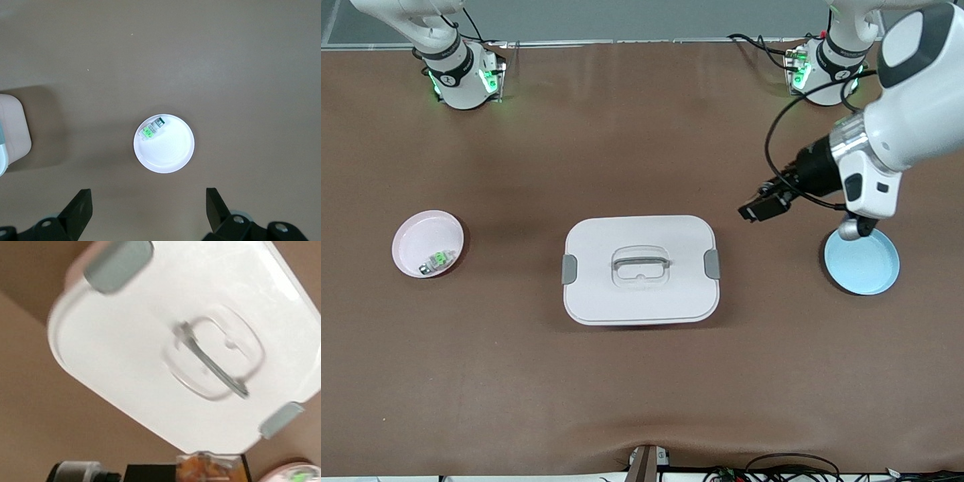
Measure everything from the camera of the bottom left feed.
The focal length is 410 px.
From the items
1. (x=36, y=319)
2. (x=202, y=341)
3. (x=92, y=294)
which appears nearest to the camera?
(x=92, y=294)

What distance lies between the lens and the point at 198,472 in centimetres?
13.5

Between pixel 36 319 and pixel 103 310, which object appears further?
pixel 36 319

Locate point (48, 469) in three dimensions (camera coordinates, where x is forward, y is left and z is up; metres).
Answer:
(0.681, 0.183, -0.178)

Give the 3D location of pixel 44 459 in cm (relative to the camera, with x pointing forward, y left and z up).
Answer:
(66.8, 18.5, -15.8)

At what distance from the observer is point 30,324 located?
54.0 centimetres

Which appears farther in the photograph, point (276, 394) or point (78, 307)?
point (276, 394)

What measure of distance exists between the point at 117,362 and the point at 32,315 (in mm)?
174

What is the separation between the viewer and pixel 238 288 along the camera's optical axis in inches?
16.19

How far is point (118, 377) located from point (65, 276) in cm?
16.7

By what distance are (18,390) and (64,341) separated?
0.230 m

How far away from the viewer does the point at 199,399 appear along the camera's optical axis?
48.1 centimetres

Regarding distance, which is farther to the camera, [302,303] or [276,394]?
[276,394]

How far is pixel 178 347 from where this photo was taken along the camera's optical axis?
1.417 feet

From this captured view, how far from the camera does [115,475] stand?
13.8 cm

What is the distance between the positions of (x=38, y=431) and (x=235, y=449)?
0.300 metres

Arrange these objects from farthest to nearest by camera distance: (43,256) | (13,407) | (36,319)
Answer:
(13,407), (36,319), (43,256)

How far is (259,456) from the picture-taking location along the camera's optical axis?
2.658 ft

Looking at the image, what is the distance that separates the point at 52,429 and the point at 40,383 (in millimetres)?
89

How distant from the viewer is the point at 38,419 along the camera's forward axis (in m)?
0.623

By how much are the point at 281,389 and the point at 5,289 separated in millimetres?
361

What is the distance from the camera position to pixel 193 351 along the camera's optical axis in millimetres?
438

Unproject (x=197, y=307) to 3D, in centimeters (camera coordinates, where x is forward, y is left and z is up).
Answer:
(41.2, -3.8, 5.4)
